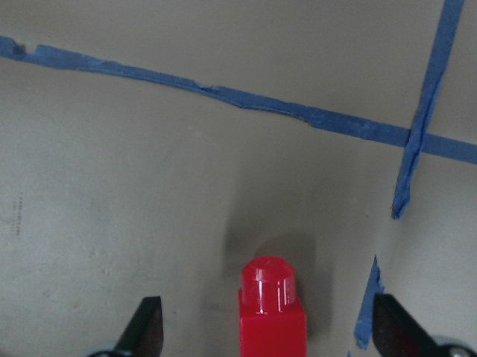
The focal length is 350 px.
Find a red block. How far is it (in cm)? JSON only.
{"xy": [272, 312], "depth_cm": 16.0}
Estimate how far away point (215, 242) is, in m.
0.18
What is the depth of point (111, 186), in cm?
17.7
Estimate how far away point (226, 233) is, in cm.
18.3
